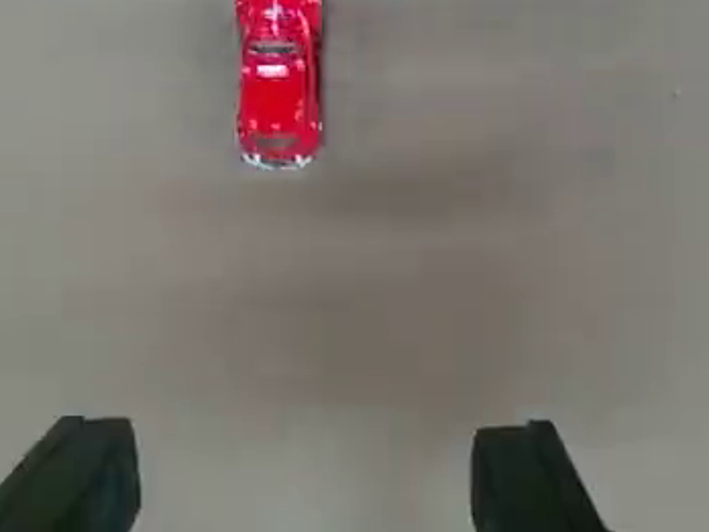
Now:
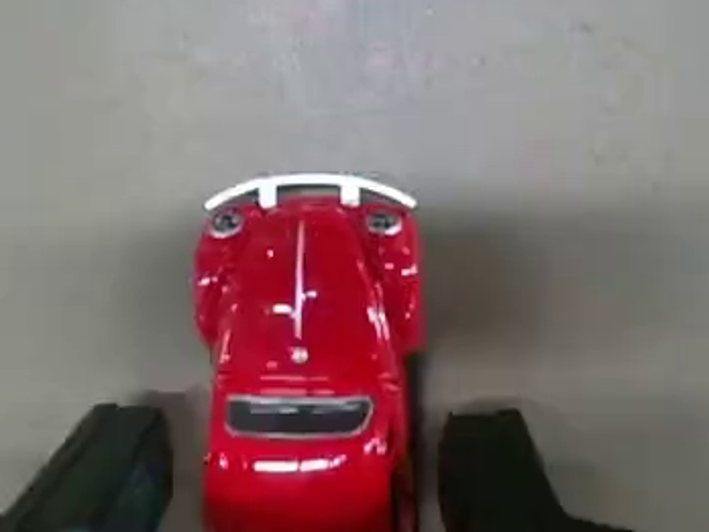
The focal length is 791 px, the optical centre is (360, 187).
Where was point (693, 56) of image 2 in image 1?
out of view
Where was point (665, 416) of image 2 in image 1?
[416, 63]
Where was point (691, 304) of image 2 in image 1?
[428, 20]
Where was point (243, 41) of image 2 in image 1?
out of view
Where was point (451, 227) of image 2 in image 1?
out of view
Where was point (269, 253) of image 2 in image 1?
out of view
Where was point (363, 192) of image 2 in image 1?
out of view
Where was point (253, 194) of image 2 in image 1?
out of view
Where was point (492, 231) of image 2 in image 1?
out of view
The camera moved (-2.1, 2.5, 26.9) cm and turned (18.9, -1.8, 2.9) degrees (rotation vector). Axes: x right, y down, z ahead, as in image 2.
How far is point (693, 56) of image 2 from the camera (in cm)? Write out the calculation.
Same point in image 1: out of view, so can't triangulate
Estimated depth ≈ 16.6 cm
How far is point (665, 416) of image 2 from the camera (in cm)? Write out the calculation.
Same point in image 1: (416, 63)
Lens distortion: small
With the camera's turn undone = (416, 63) rotated by (-18.9, 1.8, -2.9) degrees = (442, 323)
Parallax in x = 442 - 665 = -223 px
Pixels from centre = 442 - 360 = 82 px
Depth = (focal length × move right - pixels from centre × move ahead) / parallax = (791 × (-2.1) - 82 × 26.9) / (-223) = (-1661.1 - 2205.8) / (-223) = -3866.9 / (-223) = 17.3 cm
